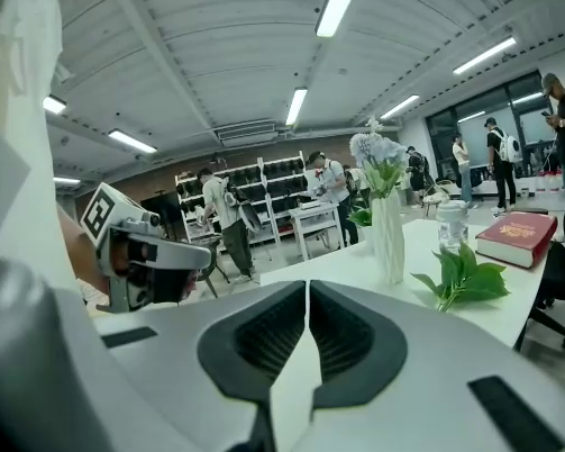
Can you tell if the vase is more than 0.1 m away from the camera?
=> yes
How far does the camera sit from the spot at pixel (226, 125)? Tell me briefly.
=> I'd estimate 3.38 m.
